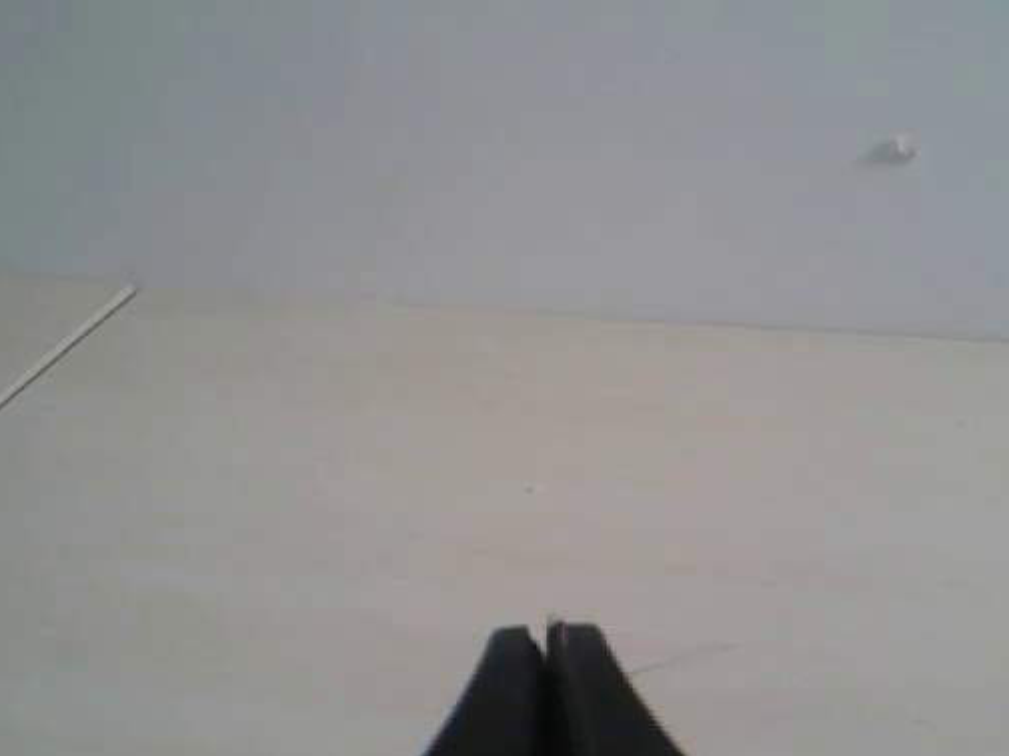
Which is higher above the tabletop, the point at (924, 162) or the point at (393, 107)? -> the point at (393, 107)
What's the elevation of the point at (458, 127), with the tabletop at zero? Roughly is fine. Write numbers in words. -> thirteen centimetres
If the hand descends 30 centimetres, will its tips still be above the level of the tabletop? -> no
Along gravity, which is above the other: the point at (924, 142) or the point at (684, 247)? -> the point at (924, 142)
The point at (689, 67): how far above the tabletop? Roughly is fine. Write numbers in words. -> eighteen centimetres
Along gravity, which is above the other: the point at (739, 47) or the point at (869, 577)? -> the point at (739, 47)
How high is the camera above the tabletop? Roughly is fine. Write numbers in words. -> twenty-nine centimetres
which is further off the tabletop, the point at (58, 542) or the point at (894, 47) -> the point at (894, 47)
